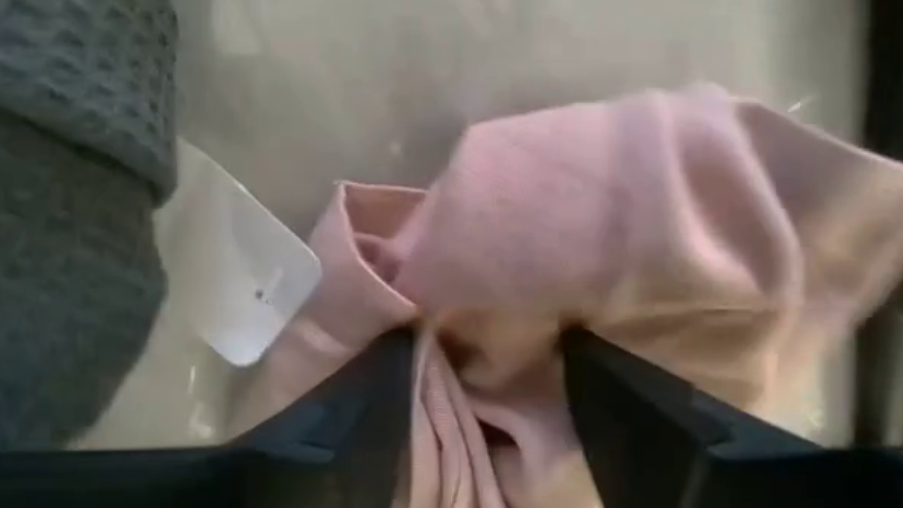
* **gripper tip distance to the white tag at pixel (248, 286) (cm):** 5
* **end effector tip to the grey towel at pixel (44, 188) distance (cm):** 8
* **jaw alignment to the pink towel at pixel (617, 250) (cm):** 2 to the right and 3 up
